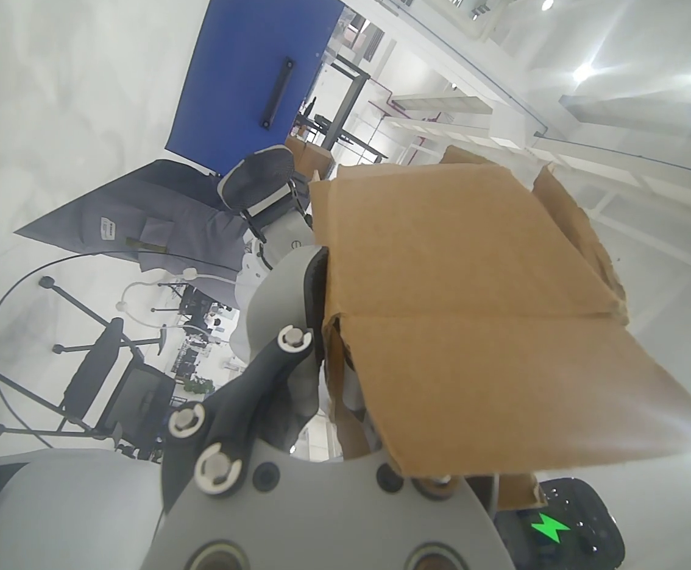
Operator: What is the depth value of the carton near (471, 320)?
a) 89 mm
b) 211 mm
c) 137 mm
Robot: a
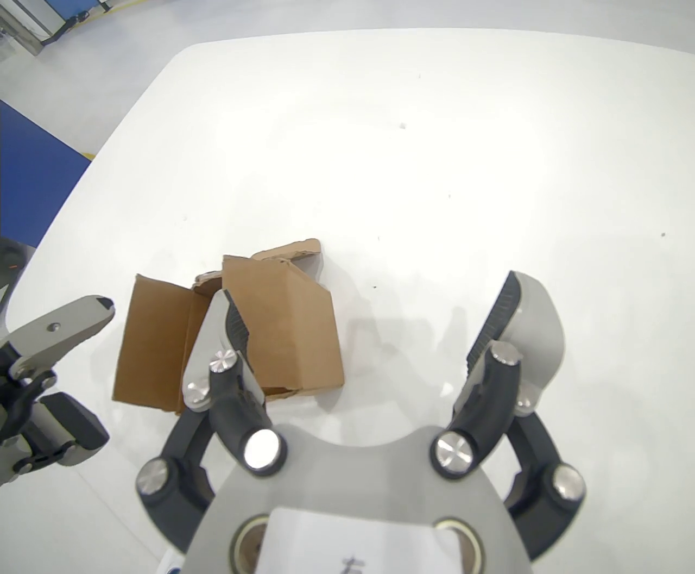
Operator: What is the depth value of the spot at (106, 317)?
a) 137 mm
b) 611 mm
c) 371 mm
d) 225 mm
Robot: a
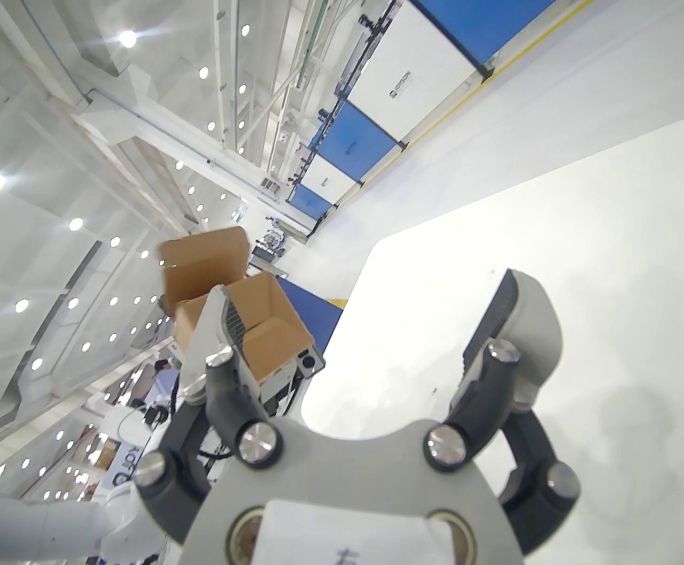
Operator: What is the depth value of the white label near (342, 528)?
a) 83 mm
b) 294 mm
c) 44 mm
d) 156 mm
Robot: c
